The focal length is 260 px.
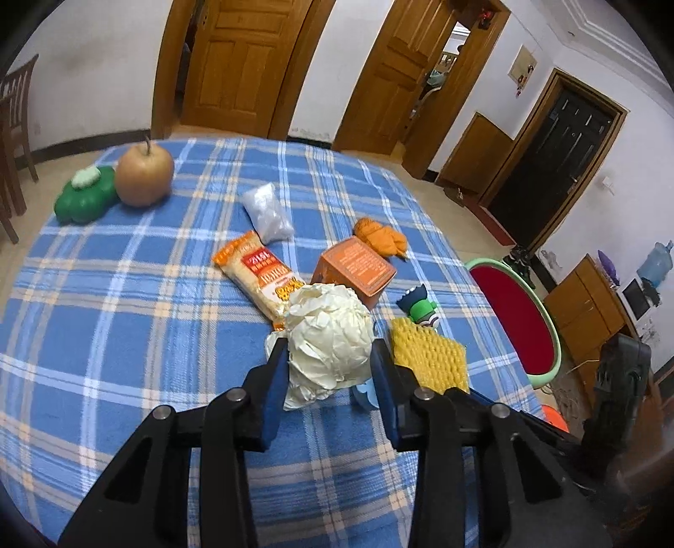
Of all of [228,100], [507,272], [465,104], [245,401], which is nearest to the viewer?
[245,401]

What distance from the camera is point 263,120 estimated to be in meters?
1.647

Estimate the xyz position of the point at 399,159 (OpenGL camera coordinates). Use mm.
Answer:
(688, 1243, -2454)

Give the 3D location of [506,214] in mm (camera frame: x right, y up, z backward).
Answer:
(1943, 722, -2373)

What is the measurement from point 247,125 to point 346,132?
0.772 m

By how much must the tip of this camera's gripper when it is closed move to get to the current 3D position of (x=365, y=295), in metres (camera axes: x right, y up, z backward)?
(0.022, 0.023, -0.047)

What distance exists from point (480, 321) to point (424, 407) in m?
0.252

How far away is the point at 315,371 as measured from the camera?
11.4 centimetres

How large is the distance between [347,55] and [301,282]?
179.1cm

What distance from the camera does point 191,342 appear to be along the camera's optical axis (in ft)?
0.502

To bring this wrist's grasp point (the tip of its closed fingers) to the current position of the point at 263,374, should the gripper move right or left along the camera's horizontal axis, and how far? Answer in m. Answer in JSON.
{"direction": "left", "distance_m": 0.025}

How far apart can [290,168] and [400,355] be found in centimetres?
29.8

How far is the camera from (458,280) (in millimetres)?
311

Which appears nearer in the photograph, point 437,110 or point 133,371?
point 133,371

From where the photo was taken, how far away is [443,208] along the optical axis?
197.8 centimetres

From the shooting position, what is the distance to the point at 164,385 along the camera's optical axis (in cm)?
12.6

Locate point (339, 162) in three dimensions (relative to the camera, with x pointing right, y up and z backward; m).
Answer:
(0.009, 0.198, -0.413)

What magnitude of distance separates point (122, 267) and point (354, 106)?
1909mm

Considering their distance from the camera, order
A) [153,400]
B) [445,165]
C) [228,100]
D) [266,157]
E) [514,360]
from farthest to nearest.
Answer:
[445,165] → [228,100] → [266,157] → [514,360] → [153,400]

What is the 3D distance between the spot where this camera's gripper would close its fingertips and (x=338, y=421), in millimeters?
63

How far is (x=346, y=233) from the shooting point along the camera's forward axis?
0.954ft

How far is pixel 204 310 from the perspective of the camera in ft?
0.563

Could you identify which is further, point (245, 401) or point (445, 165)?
point (445, 165)

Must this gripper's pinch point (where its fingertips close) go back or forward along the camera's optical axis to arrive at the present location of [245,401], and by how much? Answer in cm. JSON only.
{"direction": "back", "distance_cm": 6.0}

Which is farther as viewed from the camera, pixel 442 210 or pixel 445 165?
pixel 445 165

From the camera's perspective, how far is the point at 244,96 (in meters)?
1.493

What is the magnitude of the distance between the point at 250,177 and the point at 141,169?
0.485 feet
